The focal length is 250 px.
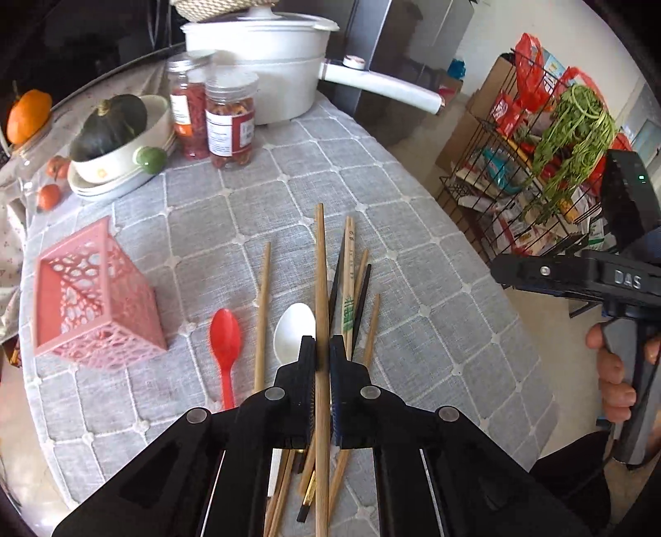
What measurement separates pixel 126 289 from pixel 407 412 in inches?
6.96

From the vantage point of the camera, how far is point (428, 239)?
292 mm

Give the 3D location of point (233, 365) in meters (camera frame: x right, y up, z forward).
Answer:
(-0.073, -0.071, 0.190)

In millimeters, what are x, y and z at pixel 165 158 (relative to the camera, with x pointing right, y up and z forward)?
(-168, 128, 210)

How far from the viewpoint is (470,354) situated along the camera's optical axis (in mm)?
228

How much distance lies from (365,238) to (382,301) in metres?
0.076

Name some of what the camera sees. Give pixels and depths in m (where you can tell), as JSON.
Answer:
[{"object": "red spoon", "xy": [225, 343], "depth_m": 0.192}, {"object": "white spoon", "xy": [293, 326], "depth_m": 0.208}, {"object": "dark squash", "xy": [116, 132]}, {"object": "pink perforated basket", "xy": [91, 298]}, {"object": "long wooden chopstick", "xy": [320, 281], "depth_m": 0.157}, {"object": "white pot", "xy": [265, 66], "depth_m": 0.234}]

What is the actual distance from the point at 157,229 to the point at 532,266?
1.087 ft

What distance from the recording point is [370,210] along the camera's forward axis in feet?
0.975

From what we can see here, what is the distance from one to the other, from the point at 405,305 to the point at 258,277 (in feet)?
0.478

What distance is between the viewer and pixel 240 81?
0.194 metres

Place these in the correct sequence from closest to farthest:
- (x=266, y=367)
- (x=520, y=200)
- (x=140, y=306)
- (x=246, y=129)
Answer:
(x=140, y=306) < (x=266, y=367) < (x=246, y=129) < (x=520, y=200)

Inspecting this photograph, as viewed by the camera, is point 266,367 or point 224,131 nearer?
point 266,367

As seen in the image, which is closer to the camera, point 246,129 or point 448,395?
point 448,395

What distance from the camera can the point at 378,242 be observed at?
0.906ft

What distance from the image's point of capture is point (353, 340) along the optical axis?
21.5 centimetres

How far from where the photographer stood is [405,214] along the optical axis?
1.001 feet

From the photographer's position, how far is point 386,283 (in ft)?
0.830
